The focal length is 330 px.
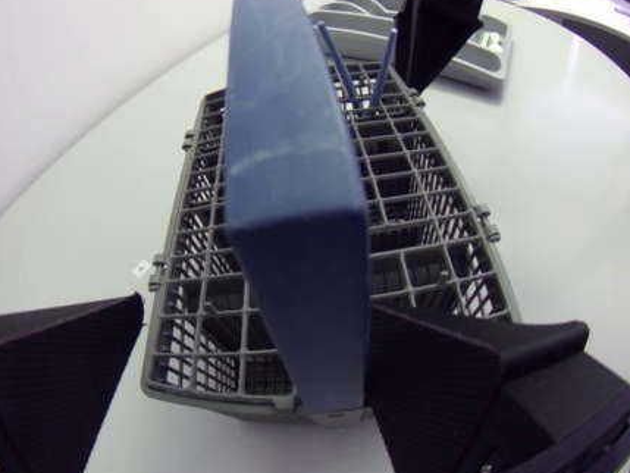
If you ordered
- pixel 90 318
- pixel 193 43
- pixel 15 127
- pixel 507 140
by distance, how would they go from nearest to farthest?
pixel 90 318
pixel 507 140
pixel 15 127
pixel 193 43

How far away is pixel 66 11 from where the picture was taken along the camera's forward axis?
0.352 m

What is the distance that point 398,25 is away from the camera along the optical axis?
265mm

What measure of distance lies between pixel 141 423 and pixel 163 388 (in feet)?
0.429

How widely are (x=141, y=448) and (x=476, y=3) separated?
394 millimetres

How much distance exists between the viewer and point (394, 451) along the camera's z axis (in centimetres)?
7.6

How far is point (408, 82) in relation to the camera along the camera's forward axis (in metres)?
0.233

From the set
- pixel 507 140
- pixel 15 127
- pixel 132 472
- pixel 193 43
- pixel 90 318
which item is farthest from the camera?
pixel 193 43

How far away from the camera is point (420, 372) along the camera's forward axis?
0.069 m

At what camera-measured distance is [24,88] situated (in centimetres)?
35.3

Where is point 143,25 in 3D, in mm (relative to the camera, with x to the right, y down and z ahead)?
(-319, -422, 497)

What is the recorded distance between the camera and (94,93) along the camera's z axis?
1.567 ft

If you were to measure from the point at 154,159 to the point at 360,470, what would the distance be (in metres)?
0.416

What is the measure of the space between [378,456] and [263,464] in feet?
0.247

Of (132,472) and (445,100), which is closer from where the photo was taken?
(132,472)

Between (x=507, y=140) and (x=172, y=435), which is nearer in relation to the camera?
(x=172, y=435)

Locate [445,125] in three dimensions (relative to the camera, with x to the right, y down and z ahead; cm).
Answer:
(15.9, -12.4, 35.6)

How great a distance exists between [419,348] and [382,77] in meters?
0.187

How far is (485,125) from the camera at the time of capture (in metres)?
0.349

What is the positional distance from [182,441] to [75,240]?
0.279m

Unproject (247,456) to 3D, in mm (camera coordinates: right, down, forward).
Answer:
(-37, 150, 188)

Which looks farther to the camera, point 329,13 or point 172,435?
point 329,13

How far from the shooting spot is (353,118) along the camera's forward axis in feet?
0.623
